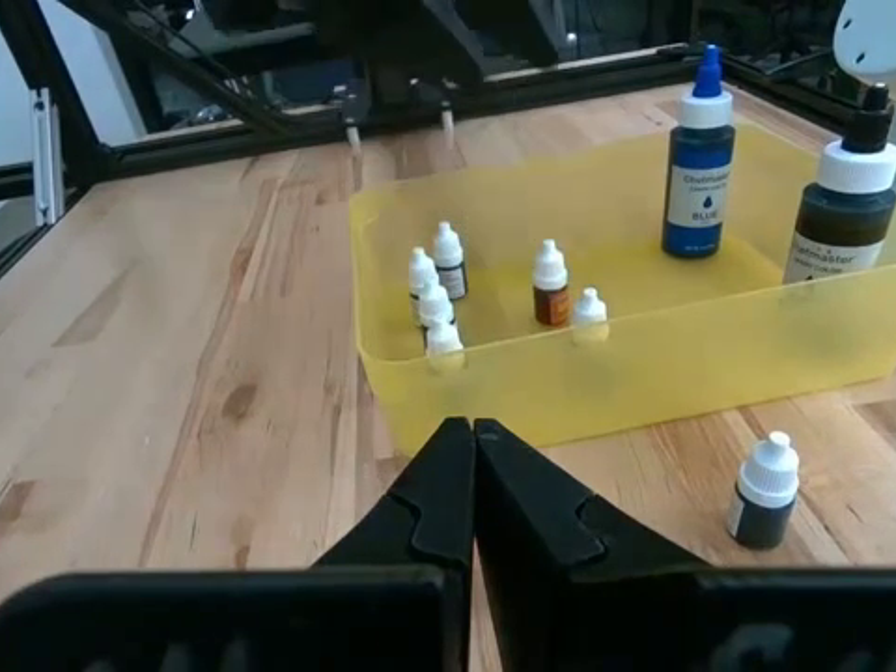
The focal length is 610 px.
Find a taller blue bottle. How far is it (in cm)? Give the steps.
Position in the image: (700, 167)
Opposite edges: (668, 149), (733, 154)
Apparent size = √((733 - 668)² + (154 - 149)²) = 65 px
Physical size ≈ 3.5 cm
Depth = focal length · physical size / apparent size = 610 · 3.5 / 65 = 32.8 cm
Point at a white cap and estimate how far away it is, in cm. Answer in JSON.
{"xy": [861, 168], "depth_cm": 24.4}
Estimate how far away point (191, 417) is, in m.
0.34
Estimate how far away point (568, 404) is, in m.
0.26
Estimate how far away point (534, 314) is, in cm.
35.5
